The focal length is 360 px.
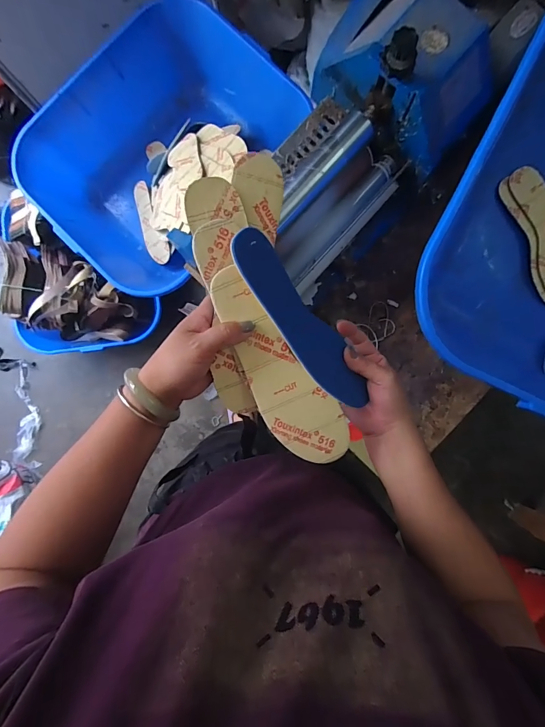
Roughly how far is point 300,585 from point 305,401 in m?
0.186

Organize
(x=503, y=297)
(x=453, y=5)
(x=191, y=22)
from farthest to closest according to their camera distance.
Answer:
(x=191, y=22) → (x=503, y=297) → (x=453, y=5)

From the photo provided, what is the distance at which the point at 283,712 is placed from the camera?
0.160m

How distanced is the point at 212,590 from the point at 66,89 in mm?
1061

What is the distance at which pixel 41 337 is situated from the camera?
122.2 centimetres

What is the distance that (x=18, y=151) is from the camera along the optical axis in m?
0.802

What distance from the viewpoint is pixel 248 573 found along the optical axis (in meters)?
0.213

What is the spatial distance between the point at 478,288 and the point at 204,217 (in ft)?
1.638

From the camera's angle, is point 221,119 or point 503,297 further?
point 221,119

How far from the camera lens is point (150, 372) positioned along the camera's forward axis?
13.36 inches

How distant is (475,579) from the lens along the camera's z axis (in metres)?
0.360

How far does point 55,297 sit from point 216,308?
103.8cm

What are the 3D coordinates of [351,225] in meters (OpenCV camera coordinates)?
(0.132, -0.229, 0.591)

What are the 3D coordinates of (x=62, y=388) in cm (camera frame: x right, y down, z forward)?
(-85.2, 10.0, 143.9)

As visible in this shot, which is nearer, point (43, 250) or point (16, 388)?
point (43, 250)

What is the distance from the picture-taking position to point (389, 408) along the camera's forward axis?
0.402 meters

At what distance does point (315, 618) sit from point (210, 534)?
0.077 meters

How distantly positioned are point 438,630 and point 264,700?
4.12 inches

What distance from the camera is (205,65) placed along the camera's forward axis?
0.916 metres

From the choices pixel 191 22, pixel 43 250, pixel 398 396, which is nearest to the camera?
pixel 398 396

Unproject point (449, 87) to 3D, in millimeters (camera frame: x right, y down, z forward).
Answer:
(239, -374, 480)

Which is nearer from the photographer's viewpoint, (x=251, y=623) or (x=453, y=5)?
(x=251, y=623)

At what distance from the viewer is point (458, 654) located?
0.633ft
